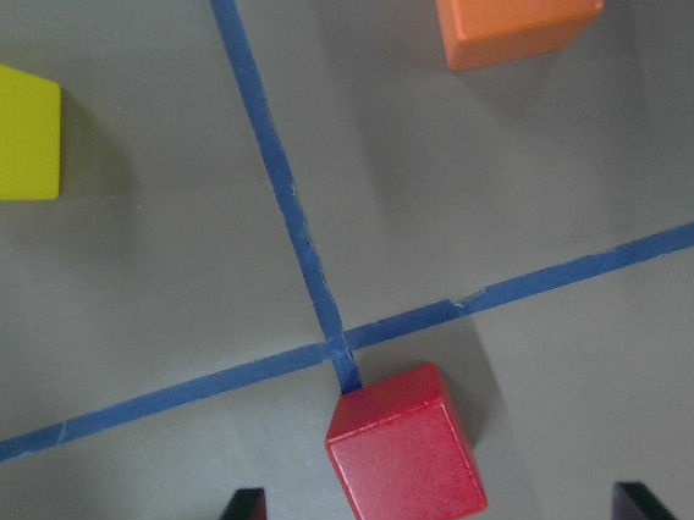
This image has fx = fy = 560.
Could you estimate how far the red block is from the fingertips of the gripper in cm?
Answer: About 5.3 centimetres straight-line.
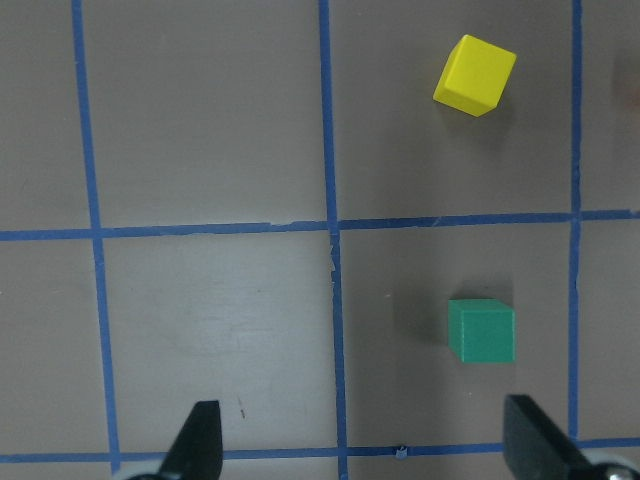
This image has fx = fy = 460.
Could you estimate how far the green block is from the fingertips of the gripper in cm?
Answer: About 30.3 centimetres straight-line.
